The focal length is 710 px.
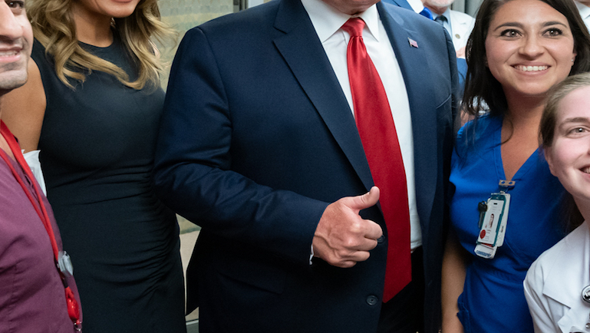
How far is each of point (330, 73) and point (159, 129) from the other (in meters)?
0.41

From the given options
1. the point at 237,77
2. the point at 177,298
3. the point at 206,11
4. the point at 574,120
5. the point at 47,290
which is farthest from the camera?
the point at 206,11

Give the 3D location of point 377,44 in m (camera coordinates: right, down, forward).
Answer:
(0.20, -0.30, 1.73)

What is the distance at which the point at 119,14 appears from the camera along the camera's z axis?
1.82 m

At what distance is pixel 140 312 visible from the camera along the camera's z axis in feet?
5.82

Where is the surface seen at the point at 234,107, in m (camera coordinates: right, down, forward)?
(-0.13, -0.13, 1.56)

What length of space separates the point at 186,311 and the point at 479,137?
0.87 m

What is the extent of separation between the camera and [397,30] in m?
1.77

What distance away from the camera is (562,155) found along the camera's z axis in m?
1.31

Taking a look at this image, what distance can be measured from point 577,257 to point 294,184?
0.59 meters

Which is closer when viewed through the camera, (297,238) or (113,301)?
(297,238)

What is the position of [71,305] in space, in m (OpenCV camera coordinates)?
(-0.38, 0.23, 1.21)

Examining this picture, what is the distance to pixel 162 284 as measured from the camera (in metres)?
1.83

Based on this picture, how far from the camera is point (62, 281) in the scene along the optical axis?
117cm

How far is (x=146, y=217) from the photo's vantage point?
70.1 inches

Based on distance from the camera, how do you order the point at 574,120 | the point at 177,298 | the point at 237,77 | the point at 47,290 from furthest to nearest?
the point at 177,298
the point at 237,77
the point at 574,120
the point at 47,290

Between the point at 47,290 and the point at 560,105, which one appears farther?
the point at 560,105

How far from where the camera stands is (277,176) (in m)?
1.59

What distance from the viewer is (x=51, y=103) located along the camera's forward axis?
1637mm

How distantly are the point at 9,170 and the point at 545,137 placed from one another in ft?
3.18

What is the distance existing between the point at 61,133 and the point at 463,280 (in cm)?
101

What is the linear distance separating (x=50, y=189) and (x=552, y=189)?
1136 mm

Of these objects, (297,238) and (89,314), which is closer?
(297,238)
